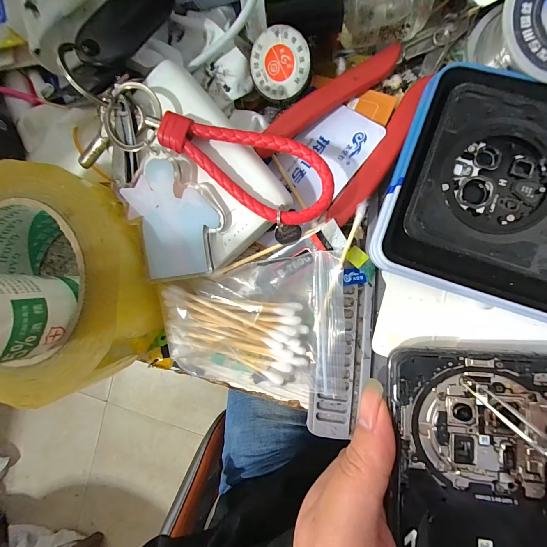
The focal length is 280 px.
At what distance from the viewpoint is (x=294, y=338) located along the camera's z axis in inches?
6.02

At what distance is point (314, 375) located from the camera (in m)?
0.16

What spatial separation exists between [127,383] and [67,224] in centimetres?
98.2

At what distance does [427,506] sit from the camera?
4.94 inches

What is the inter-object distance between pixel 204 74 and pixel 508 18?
0.14 meters

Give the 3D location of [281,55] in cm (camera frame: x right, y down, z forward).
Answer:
(0.4, -10.8, 14.1)

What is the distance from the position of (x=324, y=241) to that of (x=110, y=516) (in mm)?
1294

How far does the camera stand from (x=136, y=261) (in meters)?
0.14

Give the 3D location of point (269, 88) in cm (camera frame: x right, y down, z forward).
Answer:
(-0.2, -9.8, 14.9)

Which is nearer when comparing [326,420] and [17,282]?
[17,282]

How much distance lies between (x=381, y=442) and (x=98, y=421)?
1.14m

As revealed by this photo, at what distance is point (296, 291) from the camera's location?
0.16 metres

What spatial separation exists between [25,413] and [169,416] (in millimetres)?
556

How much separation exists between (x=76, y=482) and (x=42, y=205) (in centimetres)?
123.8

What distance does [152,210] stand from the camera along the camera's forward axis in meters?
0.14

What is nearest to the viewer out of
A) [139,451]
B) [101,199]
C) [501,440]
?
[501,440]

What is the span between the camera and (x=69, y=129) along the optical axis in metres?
0.18

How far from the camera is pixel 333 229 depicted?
0.478ft

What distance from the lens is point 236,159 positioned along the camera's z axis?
0.14 meters

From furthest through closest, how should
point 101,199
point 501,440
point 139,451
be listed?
1. point 139,451
2. point 101,199
3. point 501,440

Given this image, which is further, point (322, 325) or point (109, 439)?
point (109, 439)

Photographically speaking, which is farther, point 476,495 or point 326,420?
point 326,420

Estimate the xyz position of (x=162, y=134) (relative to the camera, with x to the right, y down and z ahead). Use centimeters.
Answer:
(-5.2, -6.5, 13.3)
